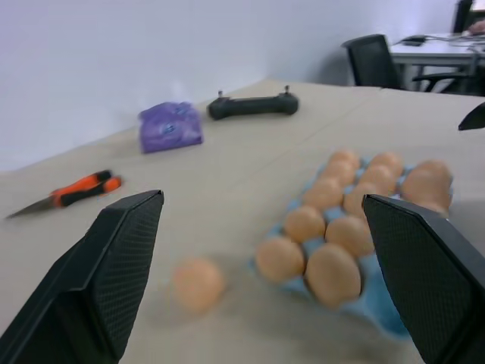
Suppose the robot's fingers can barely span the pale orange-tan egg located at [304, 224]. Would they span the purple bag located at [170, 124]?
no
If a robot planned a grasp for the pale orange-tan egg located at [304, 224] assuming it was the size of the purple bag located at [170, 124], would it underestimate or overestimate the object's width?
overestimate
